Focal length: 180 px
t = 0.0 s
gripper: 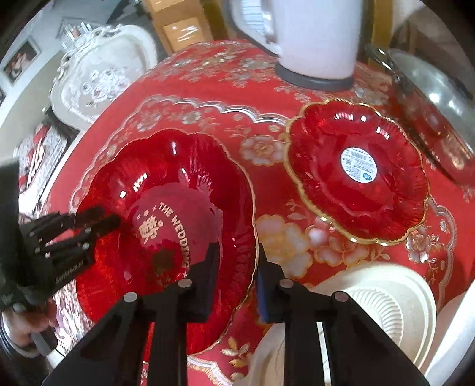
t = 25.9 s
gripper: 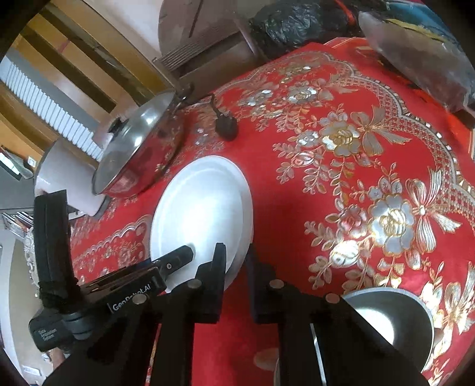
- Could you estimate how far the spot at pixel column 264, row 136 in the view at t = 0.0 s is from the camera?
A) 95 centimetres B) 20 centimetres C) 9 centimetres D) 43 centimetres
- B
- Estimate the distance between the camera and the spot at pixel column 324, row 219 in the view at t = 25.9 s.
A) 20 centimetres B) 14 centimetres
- B
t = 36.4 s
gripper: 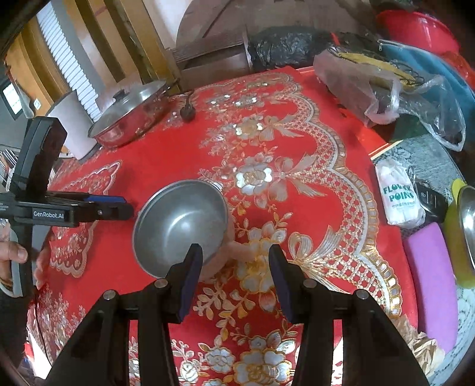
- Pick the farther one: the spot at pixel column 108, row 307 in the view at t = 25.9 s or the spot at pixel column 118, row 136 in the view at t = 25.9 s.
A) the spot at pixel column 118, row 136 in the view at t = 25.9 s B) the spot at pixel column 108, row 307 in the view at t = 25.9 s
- A
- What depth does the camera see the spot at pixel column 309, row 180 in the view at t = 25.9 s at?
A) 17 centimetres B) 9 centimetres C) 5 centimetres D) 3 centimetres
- A
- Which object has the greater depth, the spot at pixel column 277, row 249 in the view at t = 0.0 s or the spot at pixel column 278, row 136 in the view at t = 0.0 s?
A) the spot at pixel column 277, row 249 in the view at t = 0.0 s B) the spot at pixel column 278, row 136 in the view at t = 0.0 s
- B
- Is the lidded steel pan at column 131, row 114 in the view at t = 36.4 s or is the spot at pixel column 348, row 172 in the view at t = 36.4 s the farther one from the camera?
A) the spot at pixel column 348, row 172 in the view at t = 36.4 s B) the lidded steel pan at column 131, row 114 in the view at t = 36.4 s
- B
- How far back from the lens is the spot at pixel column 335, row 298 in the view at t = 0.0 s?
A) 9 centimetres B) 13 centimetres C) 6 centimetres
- C
